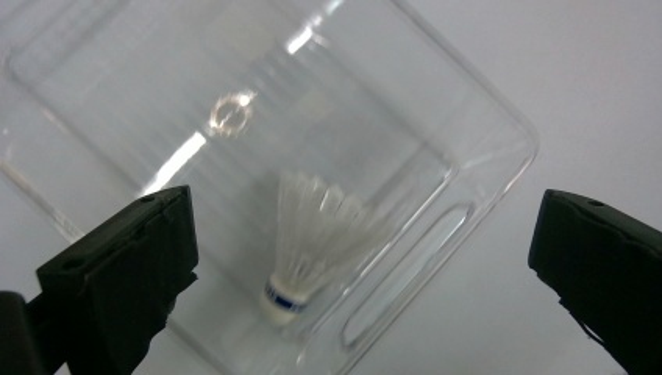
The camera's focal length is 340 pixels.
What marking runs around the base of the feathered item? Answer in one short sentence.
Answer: A blue band runs around its base.
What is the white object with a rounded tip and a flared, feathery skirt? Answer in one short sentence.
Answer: It is a badminton shuttlecock.
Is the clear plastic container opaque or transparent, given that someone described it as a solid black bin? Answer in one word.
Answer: Transparent
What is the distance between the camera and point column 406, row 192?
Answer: 21.2 cm
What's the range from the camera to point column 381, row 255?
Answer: 20.9 cm
